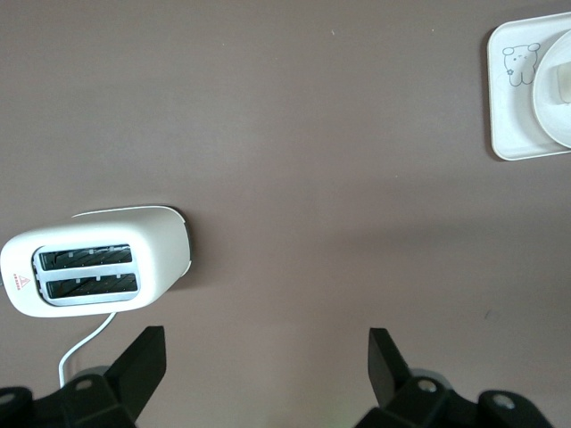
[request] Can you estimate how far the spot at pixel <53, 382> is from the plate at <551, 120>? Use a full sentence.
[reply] The plate at <551, 120> and the spot at pixel <53, 382> sit about 103.7 centimeters from each other.
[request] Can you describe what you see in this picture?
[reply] I see a white two-slot toaster on the left, a white tray with a bear drawing and a round white dish at the upper right, and black gripper fingers along the bottom edge.
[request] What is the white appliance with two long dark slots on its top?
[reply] Toaster
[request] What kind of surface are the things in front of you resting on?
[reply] They are resting on a plain, smooth greyish-brown surface.
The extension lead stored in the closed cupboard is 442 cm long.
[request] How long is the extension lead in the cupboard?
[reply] The extension lead is 442 cm long.
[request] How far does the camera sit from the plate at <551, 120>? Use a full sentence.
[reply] The depth at the plate at <551, 120> is 57.9 centimeters.
